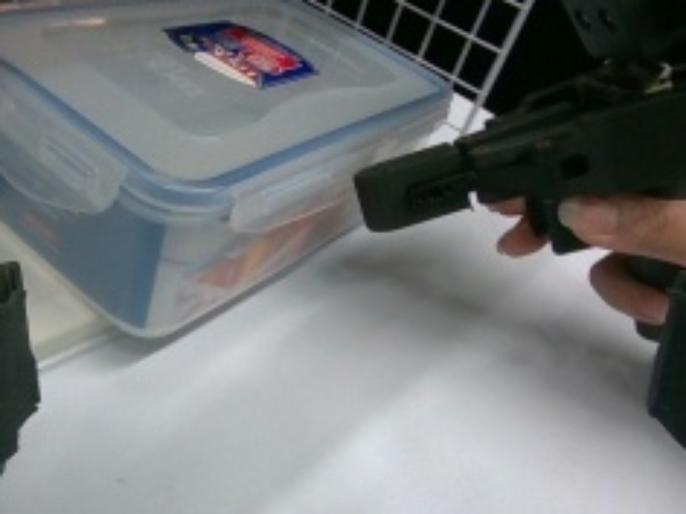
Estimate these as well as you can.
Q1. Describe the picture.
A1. A clear plastic tub with a blue-edged lid sits on a white surface near a wire grid, while a hand holds a black gun-shaped object at the right.

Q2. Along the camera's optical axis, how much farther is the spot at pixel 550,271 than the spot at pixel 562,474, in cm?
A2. 12.5 centimetres.

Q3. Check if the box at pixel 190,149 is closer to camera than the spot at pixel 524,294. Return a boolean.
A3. True

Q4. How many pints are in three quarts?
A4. There are six pints in three quarts.

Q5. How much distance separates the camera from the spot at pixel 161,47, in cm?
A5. 24.4 centimetres.

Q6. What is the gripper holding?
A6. The gripper isn't clearly holding anything.

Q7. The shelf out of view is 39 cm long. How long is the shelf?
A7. The shelf is 39 cm long.

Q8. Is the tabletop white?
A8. Yes, it's white.

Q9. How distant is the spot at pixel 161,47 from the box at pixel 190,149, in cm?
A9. 7.3 centimetres.

